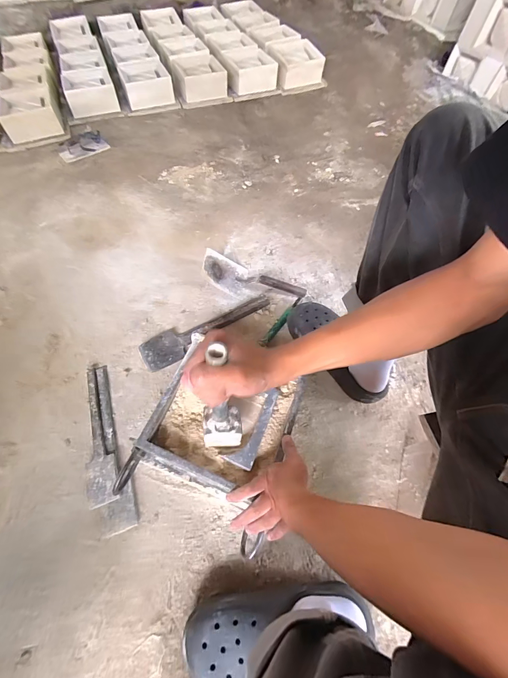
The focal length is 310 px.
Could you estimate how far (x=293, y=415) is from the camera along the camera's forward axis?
1.803ft

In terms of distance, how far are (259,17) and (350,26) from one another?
0.674 meters

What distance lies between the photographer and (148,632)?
503mm

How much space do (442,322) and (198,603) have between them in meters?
0.563

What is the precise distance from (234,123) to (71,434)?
1316 millimetres

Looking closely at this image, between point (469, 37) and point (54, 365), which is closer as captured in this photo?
point (54, 365)

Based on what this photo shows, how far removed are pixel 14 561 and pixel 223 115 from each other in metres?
1.589

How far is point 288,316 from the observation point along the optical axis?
764mm

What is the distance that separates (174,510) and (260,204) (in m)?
0.896

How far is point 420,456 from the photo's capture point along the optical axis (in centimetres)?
58.8

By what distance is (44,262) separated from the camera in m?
0.807

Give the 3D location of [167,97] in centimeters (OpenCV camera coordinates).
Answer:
(-38.3, -106.3, 126.1)

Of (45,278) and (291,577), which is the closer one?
(291,577)

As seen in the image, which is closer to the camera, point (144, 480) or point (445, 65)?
point (144, 480)

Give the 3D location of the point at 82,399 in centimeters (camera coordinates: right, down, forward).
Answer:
(-37.5, 12.8, 66.2)

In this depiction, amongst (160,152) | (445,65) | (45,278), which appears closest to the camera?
(45,278)

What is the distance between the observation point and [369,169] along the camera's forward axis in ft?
3.922

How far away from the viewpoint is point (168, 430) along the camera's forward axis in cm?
54.7

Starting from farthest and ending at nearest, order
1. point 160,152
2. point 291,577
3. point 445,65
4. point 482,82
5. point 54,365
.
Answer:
1. point 445,65
2. point 482,82
3. point 160,152
4. point 54,365
5. point 291,577

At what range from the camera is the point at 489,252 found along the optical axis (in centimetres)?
29.3

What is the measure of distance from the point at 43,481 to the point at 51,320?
37.1 centimetres

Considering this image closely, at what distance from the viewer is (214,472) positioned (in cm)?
51.3

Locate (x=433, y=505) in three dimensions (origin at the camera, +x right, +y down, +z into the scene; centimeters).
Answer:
(19.4, 17.9, 36.0)
